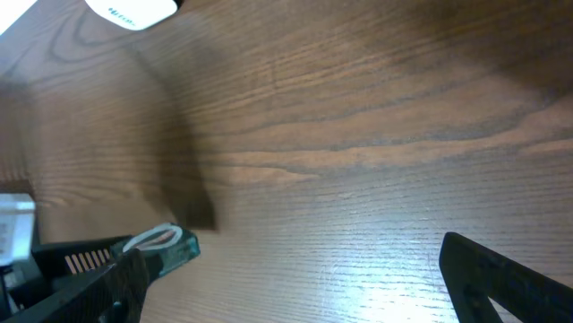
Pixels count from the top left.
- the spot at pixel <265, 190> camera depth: 278 millimeters
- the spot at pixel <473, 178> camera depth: 193 millimeters
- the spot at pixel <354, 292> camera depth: 239 millimeters
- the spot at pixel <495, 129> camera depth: 186 millimeters
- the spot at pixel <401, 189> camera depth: 216 millimeters
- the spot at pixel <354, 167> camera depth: 233 millimeters
